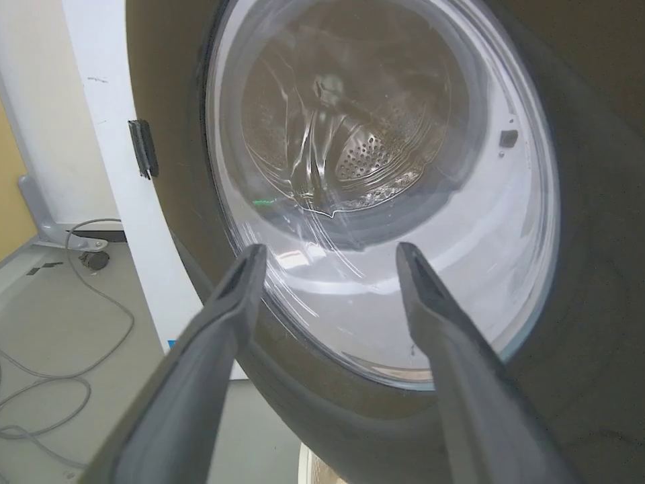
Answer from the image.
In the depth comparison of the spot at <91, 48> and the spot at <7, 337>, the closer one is the spot at <91, 48>.
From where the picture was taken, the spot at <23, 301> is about 86 centimeters away.
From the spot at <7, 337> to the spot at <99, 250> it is 30 centimeters.
